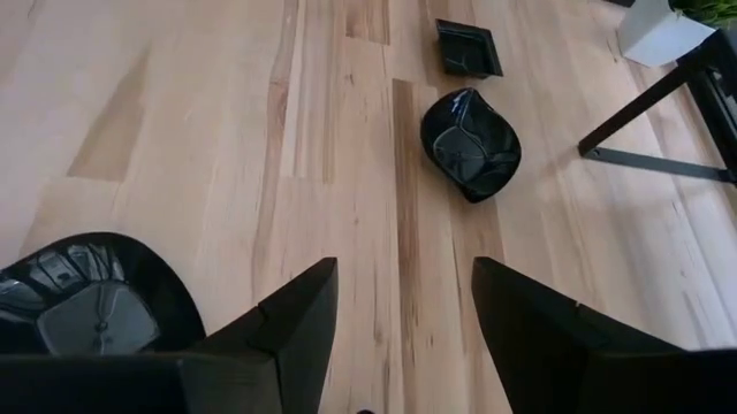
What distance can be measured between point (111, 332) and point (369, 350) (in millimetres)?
144

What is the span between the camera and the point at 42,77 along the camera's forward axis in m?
0.246

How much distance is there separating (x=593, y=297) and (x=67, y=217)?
0.373 meters

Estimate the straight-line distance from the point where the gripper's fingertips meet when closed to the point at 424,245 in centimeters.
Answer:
17.0

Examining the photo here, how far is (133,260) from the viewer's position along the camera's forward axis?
198mm

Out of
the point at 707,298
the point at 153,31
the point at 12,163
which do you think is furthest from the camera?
the point at 707,298

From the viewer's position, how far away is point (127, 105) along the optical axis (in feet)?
0.837

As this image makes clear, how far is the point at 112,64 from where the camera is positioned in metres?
0.264

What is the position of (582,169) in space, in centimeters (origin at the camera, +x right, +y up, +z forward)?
(19.9, 3.6, 35.9)

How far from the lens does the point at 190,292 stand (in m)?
0.220

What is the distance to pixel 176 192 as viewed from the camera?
241 millimetres

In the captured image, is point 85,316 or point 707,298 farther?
point 707,298

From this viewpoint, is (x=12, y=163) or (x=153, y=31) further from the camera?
(x=153, y=31)

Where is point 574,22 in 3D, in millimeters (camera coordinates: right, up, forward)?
(249, 232, 465)

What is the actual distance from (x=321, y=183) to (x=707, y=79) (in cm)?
50.8

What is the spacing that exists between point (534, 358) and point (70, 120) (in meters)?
0.297

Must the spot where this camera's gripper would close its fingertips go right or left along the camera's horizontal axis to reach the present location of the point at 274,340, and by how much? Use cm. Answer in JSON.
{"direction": "left", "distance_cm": 2.7}

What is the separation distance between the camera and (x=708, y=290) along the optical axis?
341mm

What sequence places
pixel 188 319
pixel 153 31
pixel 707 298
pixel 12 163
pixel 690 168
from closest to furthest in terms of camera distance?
pixel 188 319 → pixel 12 163 → pixel 153 31 → pixel 707 298 → pixel 690 168

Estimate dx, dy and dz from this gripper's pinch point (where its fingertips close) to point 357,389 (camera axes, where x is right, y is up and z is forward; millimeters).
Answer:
(-21, -91, 115)

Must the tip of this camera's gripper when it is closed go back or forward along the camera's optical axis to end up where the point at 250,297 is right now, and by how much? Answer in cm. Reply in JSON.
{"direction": "forward", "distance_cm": 11.9}

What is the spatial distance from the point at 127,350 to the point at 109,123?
0.148m

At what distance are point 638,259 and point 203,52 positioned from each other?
0.409m

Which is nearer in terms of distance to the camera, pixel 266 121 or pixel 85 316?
pixel 85 316

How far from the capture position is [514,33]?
41.8 centimetres

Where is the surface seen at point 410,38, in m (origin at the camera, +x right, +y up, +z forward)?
(0.034, 0.165, 0.366)

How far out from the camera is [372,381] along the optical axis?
22.9 centimetres
